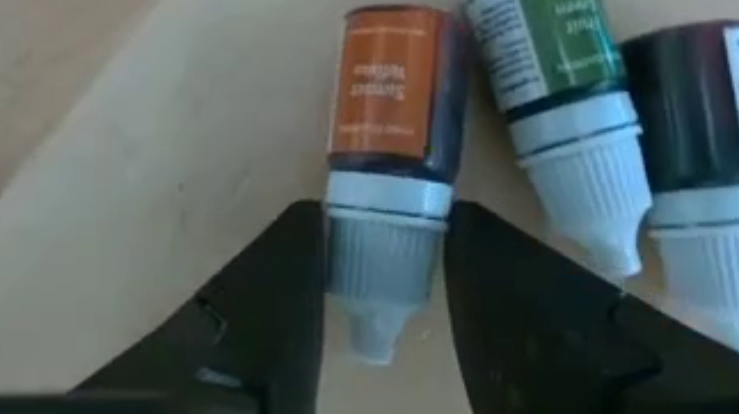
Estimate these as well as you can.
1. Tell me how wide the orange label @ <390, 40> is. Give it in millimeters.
Around 13 mm.
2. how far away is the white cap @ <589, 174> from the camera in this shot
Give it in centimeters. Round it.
Around 10 cm.
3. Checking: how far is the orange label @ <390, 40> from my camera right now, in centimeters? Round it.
Around 10 cm.
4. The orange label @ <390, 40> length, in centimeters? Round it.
Around 2 cm.
